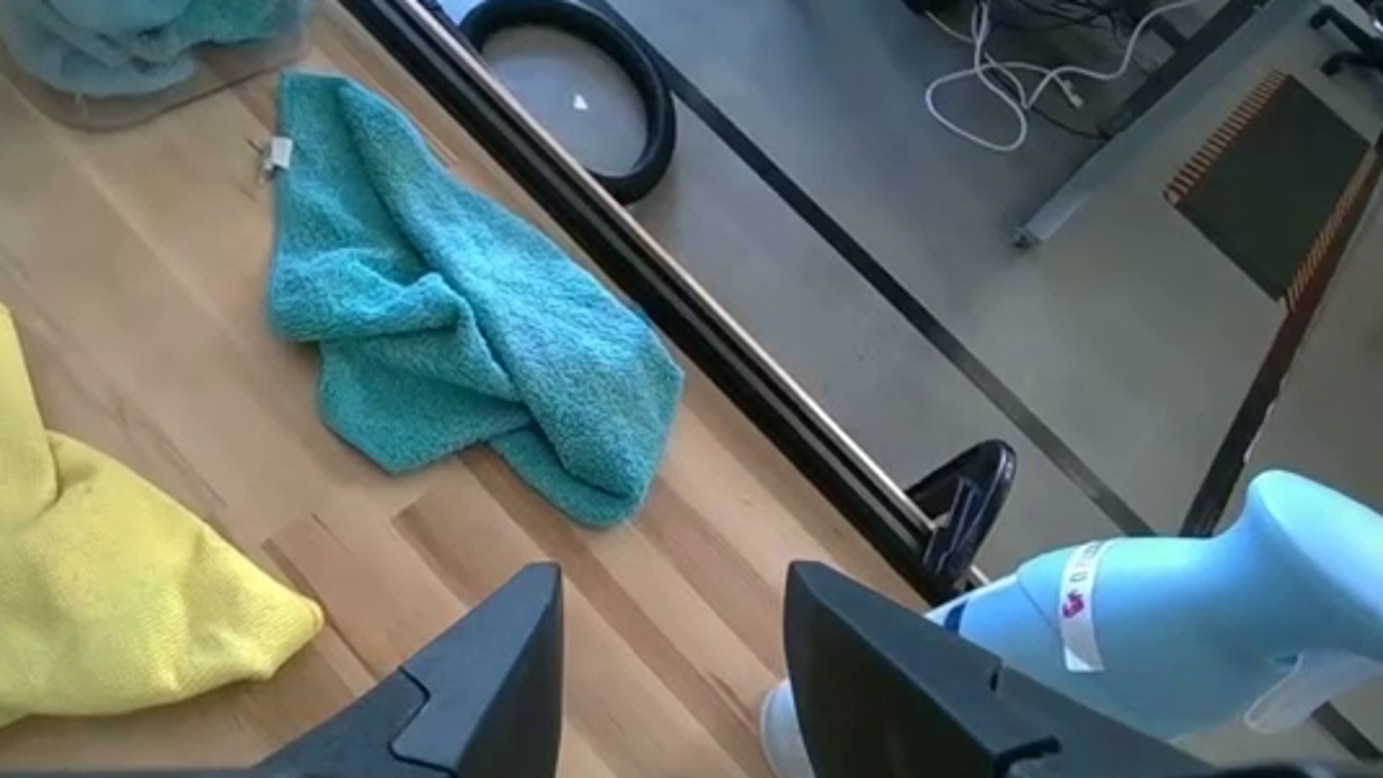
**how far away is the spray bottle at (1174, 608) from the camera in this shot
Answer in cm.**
20.9

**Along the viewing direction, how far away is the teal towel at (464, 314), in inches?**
14.4

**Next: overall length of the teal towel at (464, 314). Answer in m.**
0.235

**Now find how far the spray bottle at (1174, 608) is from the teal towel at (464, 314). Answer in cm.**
27.7

